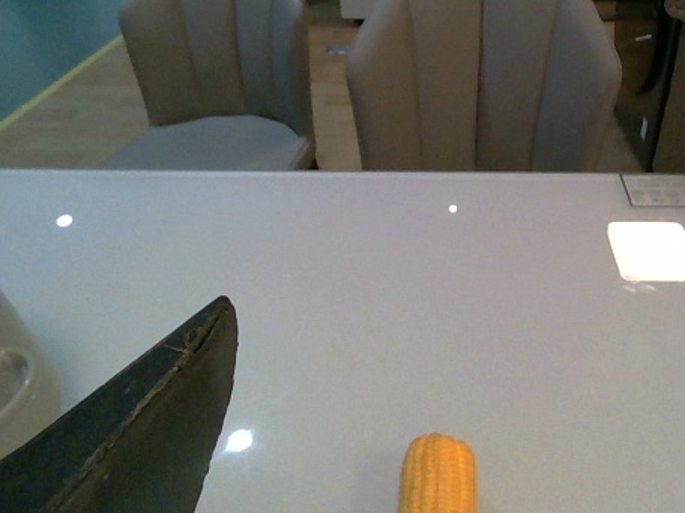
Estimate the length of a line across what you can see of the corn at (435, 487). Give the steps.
True size ≈ 4.8 cm
Opposite edges: (400, 487), (475, 487)
Apparent size = 475 - 400 = 75 px
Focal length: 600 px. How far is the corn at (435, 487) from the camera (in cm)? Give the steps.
Depth = focal length · true size / apparent size = 600 · 4.8 / 75 = 38.4 cm
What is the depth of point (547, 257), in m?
0.678
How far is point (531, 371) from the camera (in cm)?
53.8
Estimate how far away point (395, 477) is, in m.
0.442
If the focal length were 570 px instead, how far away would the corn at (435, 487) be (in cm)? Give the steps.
Depth = focal length · true size / apparent size = 570 · 4.8 / 75 = 36.5 cm
